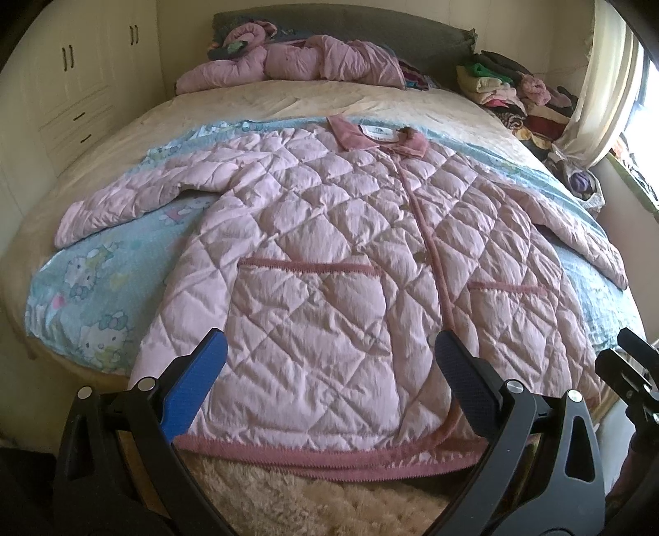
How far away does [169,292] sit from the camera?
8.50 inches

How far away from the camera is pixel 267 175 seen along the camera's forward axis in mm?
372

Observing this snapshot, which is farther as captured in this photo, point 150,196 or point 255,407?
point 150,196

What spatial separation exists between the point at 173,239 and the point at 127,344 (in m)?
0.16

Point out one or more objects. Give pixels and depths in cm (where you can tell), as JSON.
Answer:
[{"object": "crumpled pink coat", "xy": [297, 62], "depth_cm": 107.3}, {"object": "light blue cartoon blanket", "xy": [95, 289]}, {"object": "fluffy rug", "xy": [308, 506]}, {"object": "beige bed", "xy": [288, 98], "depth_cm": 84.0}, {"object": "large pink quilted coat", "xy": [329, 255], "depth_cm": 25.9}]

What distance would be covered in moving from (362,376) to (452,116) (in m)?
1.13

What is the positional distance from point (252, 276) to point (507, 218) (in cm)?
39.8

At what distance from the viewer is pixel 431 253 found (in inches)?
10.82

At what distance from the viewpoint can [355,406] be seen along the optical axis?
170 millimetres

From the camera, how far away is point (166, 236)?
30.7 centimetres

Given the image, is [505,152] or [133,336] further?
[505,152]

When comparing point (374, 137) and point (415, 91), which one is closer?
point (374, 137)

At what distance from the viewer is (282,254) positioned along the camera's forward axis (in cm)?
25.7

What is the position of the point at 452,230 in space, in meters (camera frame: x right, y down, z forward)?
(0.161, -0.042, 0.305)

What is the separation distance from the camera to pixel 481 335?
212 millimetres

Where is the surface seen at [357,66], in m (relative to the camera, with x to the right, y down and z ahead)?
(0.153, -1.058, 1.064)

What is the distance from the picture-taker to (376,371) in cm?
19.3

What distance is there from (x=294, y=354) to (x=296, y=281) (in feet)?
0.23
